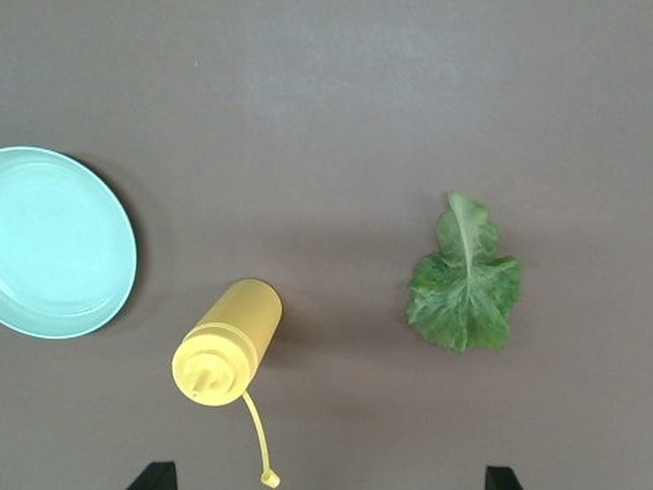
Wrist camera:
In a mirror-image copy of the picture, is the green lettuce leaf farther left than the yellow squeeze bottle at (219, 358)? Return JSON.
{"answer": "yes"}
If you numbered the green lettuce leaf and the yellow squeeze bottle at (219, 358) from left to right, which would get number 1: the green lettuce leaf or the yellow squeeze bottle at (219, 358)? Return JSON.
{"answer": "the yellow squeeze bottle"}
